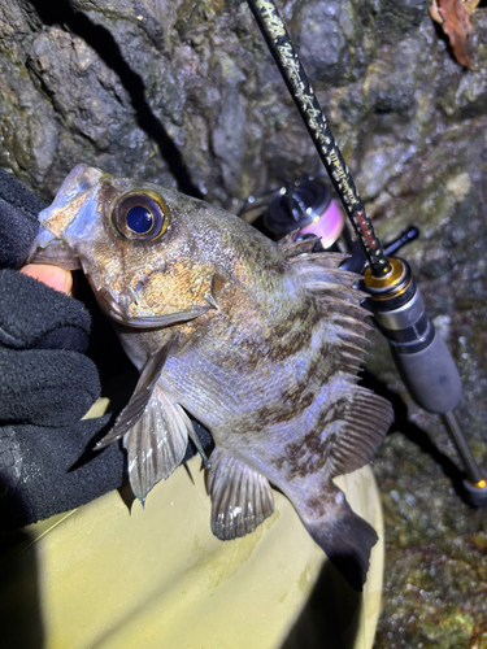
Question: How much jaw opening does the rod grip at pixel (430,375) require in m? Format: JSON
Answer: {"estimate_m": 0.023}

